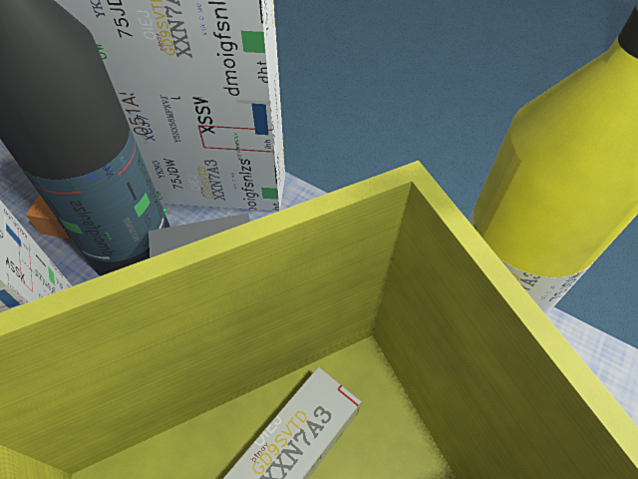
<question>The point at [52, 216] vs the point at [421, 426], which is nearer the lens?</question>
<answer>the point at [421, 426]</answer>
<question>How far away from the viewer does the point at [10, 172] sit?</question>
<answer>22 in</answer>
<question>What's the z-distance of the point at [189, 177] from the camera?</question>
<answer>20 in</answer>
